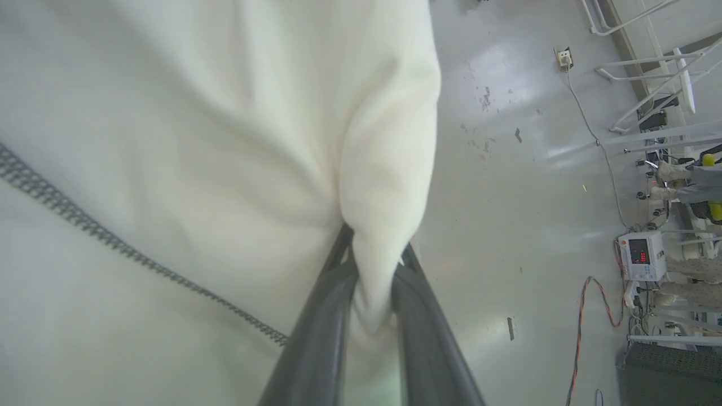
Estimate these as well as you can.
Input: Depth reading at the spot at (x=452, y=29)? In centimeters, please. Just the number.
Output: 92.1
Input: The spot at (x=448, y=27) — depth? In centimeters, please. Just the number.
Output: 90.8
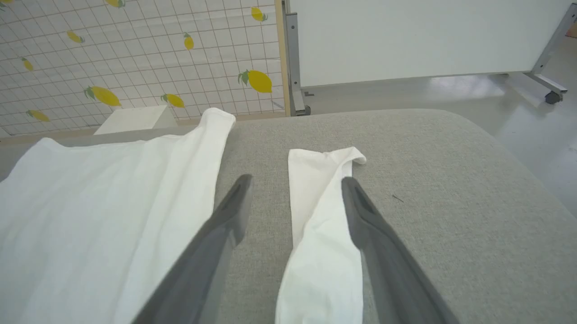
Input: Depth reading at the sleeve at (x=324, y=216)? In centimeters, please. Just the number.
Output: 20.0
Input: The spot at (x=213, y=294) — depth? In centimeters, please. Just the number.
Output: 6.4
